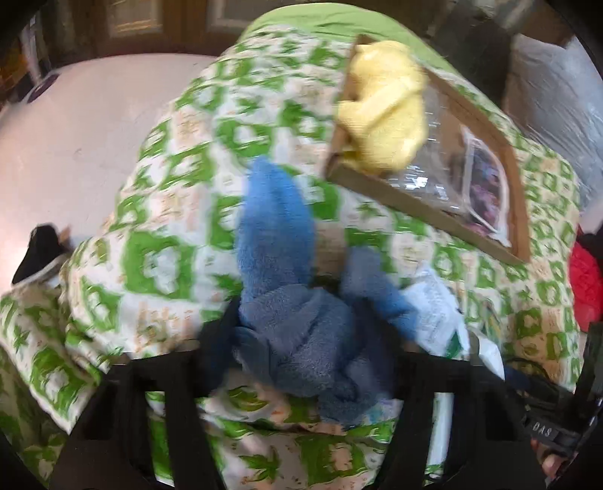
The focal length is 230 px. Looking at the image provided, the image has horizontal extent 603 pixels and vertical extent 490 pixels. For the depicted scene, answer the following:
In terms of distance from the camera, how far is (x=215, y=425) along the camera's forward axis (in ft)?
0.32

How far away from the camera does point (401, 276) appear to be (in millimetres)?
166

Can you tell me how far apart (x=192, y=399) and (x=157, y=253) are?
0.08 meters

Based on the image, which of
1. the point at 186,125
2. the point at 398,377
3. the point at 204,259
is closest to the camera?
the point at 398,377

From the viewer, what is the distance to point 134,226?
0.358ft

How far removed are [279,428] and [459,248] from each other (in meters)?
0.22

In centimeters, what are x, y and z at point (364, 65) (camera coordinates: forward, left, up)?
(12.8, -4.9, 13.3)

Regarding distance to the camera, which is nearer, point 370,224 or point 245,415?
point 245,415

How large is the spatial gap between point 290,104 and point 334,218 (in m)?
0.11

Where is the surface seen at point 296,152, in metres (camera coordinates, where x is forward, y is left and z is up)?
(0.163, 0.001, 0.069)

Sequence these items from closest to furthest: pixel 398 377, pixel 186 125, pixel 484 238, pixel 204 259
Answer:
pixel 398 377, pixel 204 259, pixel 186 125, pixel 484 238

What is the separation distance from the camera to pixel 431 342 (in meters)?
0.14

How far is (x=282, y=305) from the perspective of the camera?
0.310 ft

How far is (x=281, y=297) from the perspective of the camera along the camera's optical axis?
96mm

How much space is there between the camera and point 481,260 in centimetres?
19.7

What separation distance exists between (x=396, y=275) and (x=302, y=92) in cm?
17.2

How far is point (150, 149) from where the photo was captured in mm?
147

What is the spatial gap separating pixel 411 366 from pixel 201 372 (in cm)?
7.0

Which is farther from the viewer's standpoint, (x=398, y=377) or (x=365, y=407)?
(x=365, y=407)

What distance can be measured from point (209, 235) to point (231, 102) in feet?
0.40

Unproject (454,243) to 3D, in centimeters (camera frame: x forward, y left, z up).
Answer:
(19.1, -15.4, 0.3)

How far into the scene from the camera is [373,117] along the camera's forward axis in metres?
0.11

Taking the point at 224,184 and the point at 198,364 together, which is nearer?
the point at 198,364
